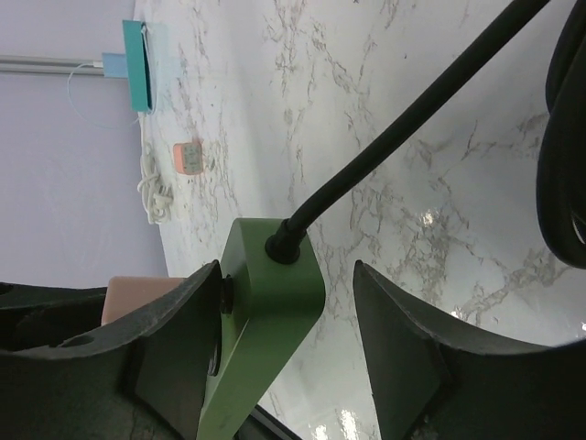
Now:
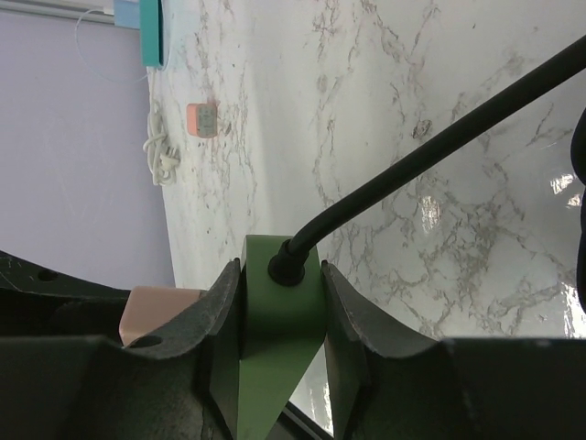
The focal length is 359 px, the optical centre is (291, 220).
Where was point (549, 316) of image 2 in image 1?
[502, 318]
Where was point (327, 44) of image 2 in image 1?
[288, 80]
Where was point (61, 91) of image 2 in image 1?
[58, 141]
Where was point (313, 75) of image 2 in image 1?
[280, 109]
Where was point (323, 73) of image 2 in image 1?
[288, 107]
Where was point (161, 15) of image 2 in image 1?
[147, 63]
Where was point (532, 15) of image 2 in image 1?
[449, 44]
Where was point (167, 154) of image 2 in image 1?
[160, 193]
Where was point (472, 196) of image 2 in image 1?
[424, 210]
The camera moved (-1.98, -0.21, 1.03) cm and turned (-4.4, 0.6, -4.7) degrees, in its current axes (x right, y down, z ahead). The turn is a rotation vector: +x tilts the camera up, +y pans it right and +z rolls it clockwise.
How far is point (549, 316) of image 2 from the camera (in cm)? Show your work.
Same point in image 1: (502, 318)
Lens distortion: small
Corrected for the turn = (502, 318) rotated by (4.4, -0.6, 4.7) degrees = (486, 305)
Shift in x = 486 − 549 = -63 px
Pixels from centre = 486 − 291 = 195 px
Depth = (focal length × move right − pixels from centre × move ahead) ÷ shift = (359 × (-1.98) − 195 × 1.03) ÷ (-63) = (-710.82 − 200.85) ÷ (-63) = -911.67 ÷ (-63) = 14.5 cm
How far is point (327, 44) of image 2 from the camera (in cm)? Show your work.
Same point in image 1: (288, 80)
Lens distortion: small
Corrected for the turn = (288, 80) rotated by (4.4, -0.6, 4.7) degrees = (297, 47)
Shift in x = 297 − 327 = -30 px
Pixels from centre = 297 − 291 = 6 px
Depth = (focal length × move right − pixels from centre × move ahead) ÷ shift = (359 × (-1.98) − 6 × 1.03) ÷ (-30) = (-710.82 − 6.18) ÷ (-30) = -717 ÷ (-30) = 23.9 cm
